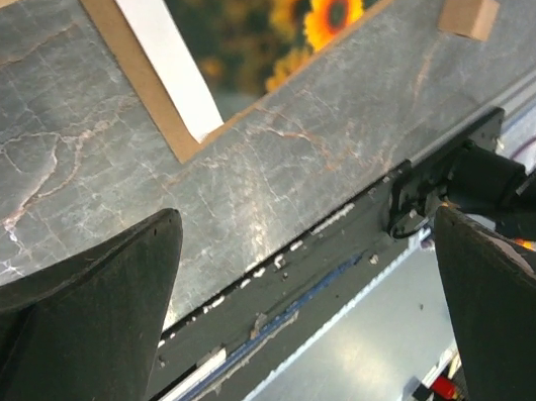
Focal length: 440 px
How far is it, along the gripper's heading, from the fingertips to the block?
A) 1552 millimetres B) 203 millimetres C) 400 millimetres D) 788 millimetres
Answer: B) 203 millimetres
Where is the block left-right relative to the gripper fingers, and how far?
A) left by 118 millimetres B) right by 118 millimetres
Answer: B) right by 118 millimetres
